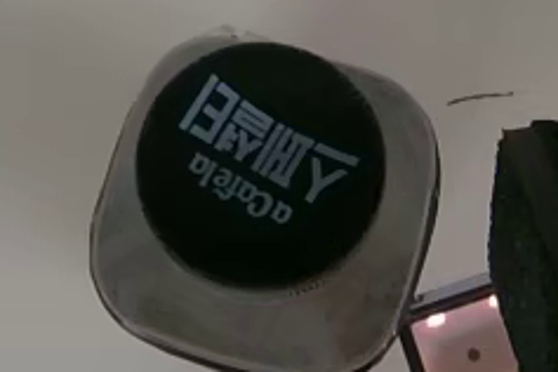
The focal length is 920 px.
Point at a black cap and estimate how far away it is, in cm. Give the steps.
Location: (257, 154)
Opposite edges: (137, 165), (382, 165)
Span in the image = 382 - 137 = 245 px
True span: about 3.8 cm
Distance from the camera = focal length * true span / span in the image = 920 * 3.8 / 245 = 14.3 cm
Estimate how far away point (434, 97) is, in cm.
31.3
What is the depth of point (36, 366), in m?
0.290
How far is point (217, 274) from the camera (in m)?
0.139
